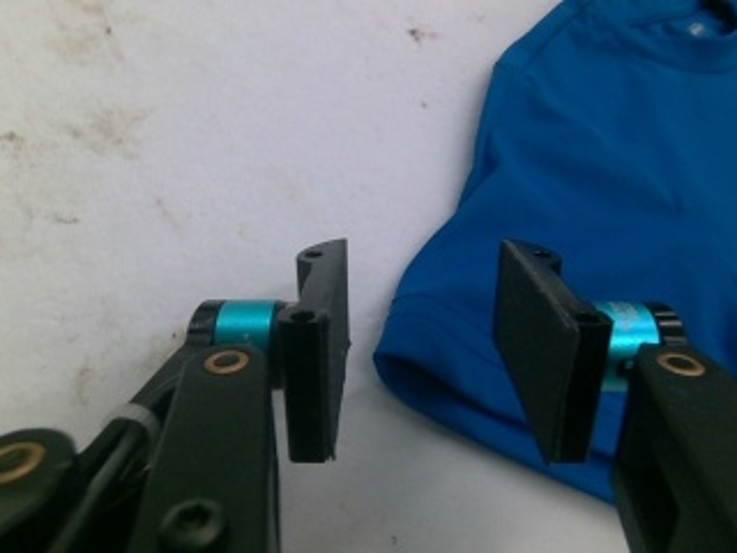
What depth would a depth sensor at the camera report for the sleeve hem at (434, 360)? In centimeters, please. The estimated depth of the sleeve hem at (434, 360) from the camera is 12.8 cm.
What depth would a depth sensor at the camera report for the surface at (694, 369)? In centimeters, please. The estimated depth of the surface at (694, 369) from the camera is 6.9 cm.
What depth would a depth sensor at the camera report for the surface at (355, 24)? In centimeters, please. The estimated depth of the surface at (355, 24) from the camera is 19.8 cm.
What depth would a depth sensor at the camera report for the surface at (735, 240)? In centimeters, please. The estimated depth of the surface at (735, 240) from the camera is 18.4 cm.
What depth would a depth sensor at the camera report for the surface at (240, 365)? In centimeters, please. The estimated depth of the surface at (240, 365) from the camera is 7.0 cm.
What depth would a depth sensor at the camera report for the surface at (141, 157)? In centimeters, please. The estimated depth of the surface at (141, 157) from the camera is 13.8 cm.
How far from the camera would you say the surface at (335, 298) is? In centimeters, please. The estimated depth of the surface at (335, 298) from the camera is 8.6 cm.
